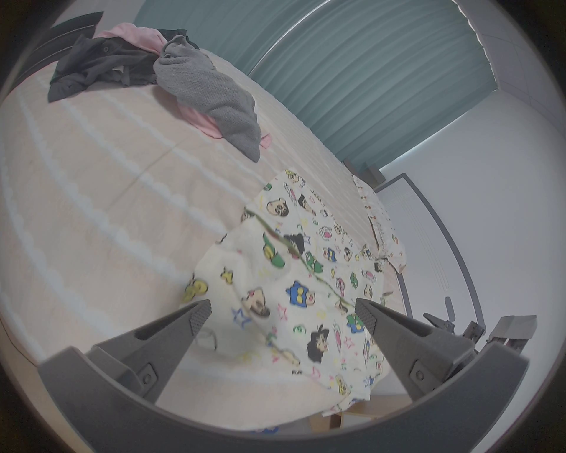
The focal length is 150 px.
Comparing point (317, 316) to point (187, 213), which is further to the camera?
point (317, 316)

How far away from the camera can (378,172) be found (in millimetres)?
1455

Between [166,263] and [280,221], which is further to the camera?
[280,221]

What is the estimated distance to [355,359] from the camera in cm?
21.4

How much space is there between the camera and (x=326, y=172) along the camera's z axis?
69.2cm

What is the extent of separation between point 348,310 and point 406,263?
37.23 inches

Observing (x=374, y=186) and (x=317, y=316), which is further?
(x=374, y=186)

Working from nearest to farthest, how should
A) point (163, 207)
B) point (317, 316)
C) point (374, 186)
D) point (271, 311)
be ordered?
point (163, 207), point (271, 311), point (317, 316), point (374, 186)

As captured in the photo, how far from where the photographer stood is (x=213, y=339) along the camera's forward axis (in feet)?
0.392

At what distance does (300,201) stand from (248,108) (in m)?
0.247

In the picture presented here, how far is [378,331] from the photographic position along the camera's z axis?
0.204ft

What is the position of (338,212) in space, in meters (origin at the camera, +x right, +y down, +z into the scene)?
(0.197, -0.048, 0.517)

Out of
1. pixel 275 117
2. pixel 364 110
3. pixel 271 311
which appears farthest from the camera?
pixel 364 110

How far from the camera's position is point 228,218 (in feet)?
0.672

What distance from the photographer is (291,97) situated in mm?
1101

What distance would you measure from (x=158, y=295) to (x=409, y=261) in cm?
127.6

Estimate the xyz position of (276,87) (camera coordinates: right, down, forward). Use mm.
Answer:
(-47, -1206, 1038)

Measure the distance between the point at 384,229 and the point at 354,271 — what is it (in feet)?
1.805

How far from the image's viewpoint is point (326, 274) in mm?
278

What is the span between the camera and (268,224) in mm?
243

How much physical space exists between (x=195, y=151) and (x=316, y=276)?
30.1 centimetres

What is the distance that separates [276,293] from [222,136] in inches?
12.31

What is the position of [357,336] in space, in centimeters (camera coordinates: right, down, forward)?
(15.6, 22.8, 25.2)
